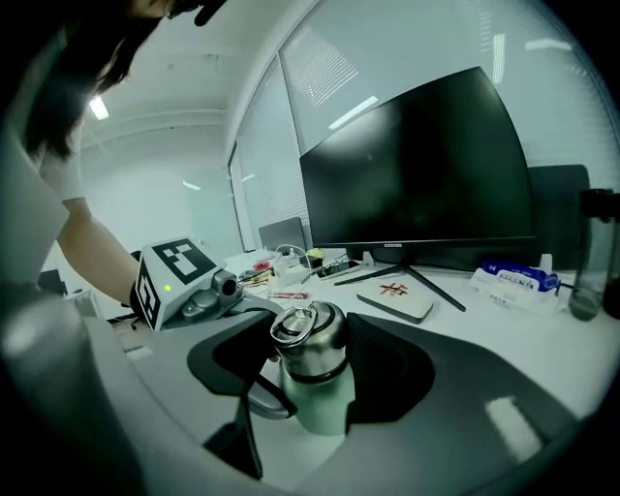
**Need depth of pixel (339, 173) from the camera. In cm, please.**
The depth is 41.1cm.

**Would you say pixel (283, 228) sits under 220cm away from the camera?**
Yes.

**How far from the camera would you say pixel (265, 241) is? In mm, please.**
Close to 1378mm.

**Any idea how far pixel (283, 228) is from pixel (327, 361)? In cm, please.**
98.0cm

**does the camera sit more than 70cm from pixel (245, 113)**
Yes.

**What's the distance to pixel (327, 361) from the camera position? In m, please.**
0.078m.

